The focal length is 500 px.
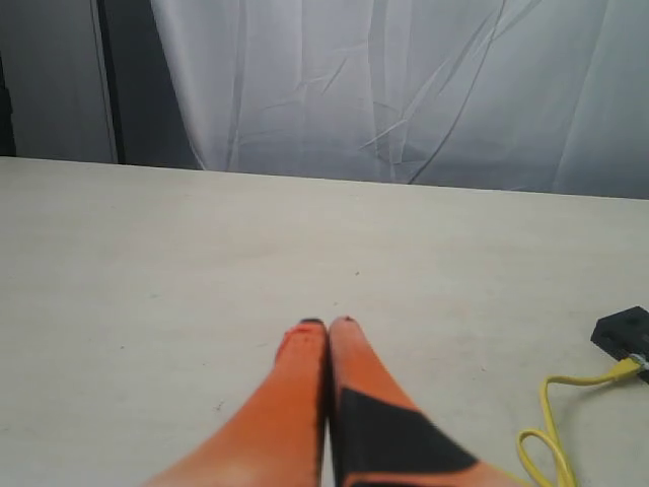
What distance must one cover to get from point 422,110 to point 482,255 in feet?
0.940

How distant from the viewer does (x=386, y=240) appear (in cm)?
58.1

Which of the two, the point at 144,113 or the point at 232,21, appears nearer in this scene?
the point at 232,21

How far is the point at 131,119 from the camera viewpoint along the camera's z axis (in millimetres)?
1065

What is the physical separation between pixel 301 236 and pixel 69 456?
31.8cm

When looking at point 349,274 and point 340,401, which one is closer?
point 340,401

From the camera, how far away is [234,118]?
0.768 meters

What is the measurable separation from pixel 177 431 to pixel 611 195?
2.512 ft

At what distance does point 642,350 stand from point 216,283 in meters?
0.370

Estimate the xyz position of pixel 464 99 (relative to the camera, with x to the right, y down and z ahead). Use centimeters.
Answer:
(21.3, -18.2, 75.4)

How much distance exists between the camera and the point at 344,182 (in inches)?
28.18

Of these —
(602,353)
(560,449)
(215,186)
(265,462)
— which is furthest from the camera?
(215,186)

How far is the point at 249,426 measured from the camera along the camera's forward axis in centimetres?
7.3

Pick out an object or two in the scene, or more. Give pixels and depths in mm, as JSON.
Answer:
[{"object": "box", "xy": [627, 330], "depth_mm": 422}]

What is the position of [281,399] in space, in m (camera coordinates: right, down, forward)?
(-0.007, 0.029, 0.081)

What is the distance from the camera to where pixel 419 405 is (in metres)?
0.375

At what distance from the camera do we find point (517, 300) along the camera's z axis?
0.498 metres

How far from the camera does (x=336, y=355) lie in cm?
9.7
